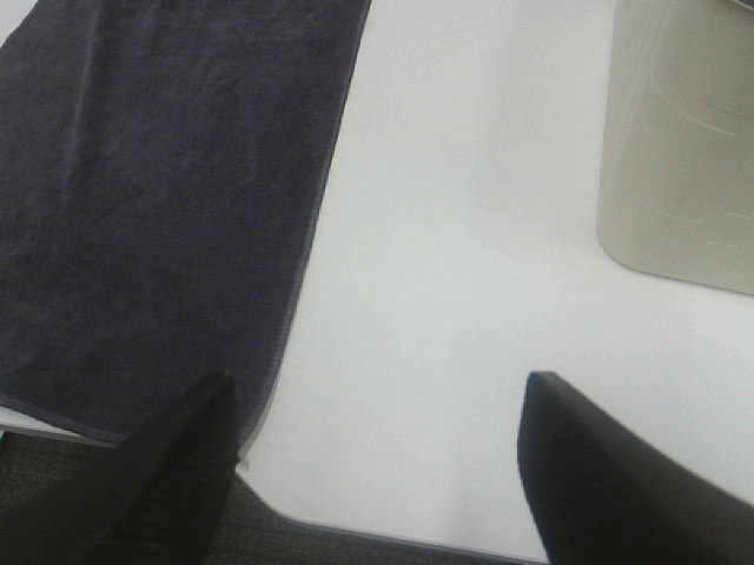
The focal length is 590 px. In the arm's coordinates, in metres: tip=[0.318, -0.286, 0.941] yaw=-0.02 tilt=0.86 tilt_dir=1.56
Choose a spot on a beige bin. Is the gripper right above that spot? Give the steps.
Beige bin: pixel (682, 141)
Going straight down, the gripper lands at: (368, 519)
Error right in the picture: about 0.156 m
Error up in the picture: about 0.166 m
Picture right, in the arm's axes = (cos(yaw), sin(yaw)) = (cos(-0.02), sin(-0.02)) = (1.000, -0.020)
Picture up, in the arm's axes = (-sin(yaw), cos(yaw)) = (0.020, 1.000)
Move = error right * picture right + error up * picture up = 0.156 * (1.000, -0.020) + 0.166 * (0.020, 1.000) = (0.159, 0.163) m
New position = tip + move = (0.318, -0.286) + (0.159, 0.163) = (0.477, -0.123) m
Distance to move = sqrt(0.159^2 + 0.163^2) = 0.228 m
Lined up (within 0.02 m)? 0.228 >= 0.02, so no
